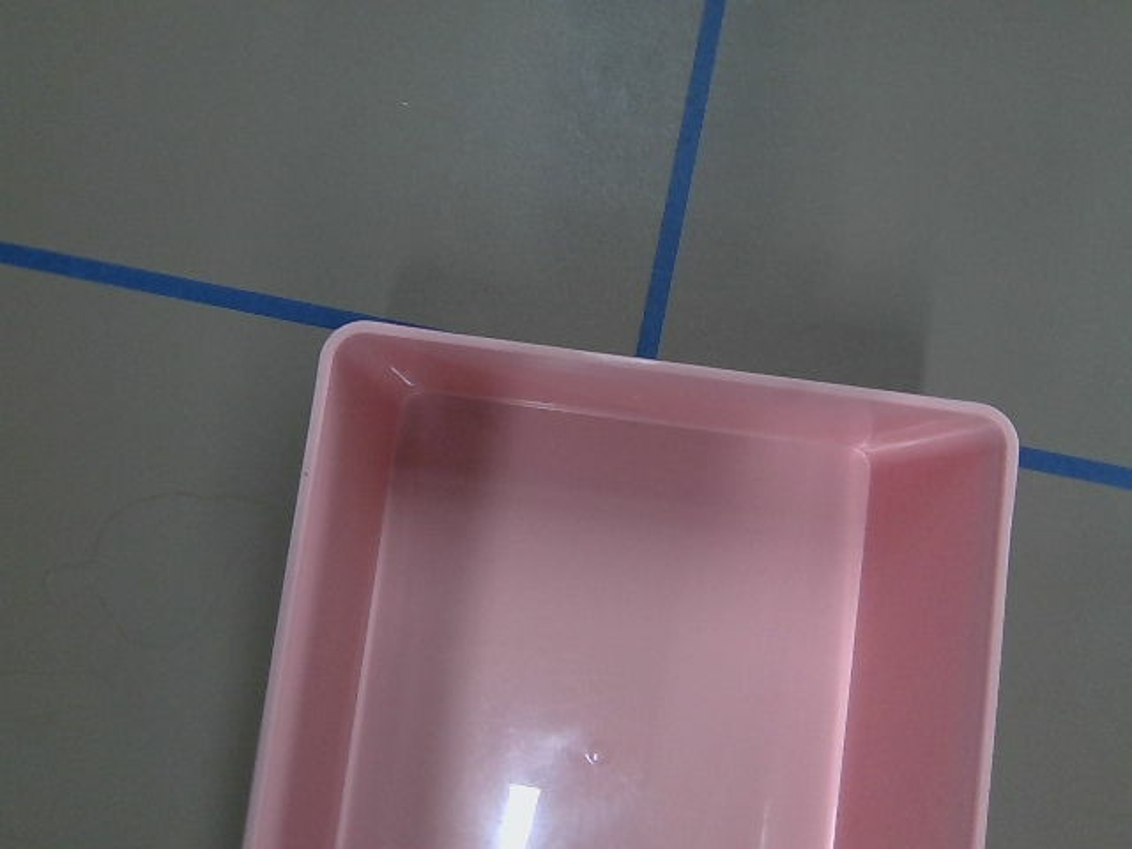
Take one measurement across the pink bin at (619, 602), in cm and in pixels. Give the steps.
Physical size ≈ 24.3 cm
Opposite edges: (286, 583), (997, 648)
Size in the image = √((997 - 286)² + (648 - 583)²) = 714 px
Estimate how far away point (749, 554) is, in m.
0.378
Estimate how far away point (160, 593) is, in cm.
37.4
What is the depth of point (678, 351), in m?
0.388
